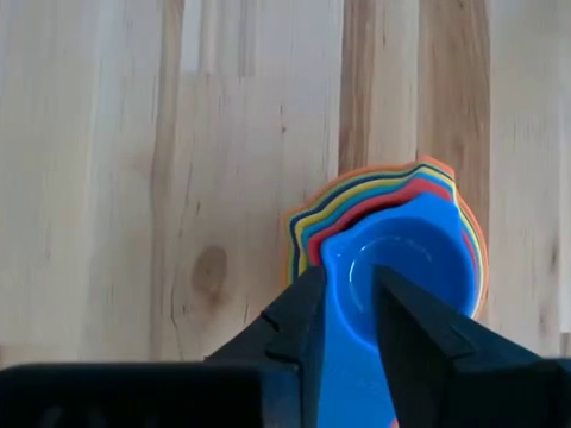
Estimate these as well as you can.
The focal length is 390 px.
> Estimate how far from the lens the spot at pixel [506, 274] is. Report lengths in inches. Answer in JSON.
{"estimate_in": 8.2}
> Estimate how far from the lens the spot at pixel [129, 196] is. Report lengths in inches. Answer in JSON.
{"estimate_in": 8.1}
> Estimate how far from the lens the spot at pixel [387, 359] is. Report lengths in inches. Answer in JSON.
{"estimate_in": 3.5}
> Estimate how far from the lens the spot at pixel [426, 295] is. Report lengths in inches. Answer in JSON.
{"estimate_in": 3.2}
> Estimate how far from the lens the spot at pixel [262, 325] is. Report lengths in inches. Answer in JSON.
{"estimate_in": 2.7}
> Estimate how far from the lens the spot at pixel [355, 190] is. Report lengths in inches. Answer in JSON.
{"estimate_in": 5.8}
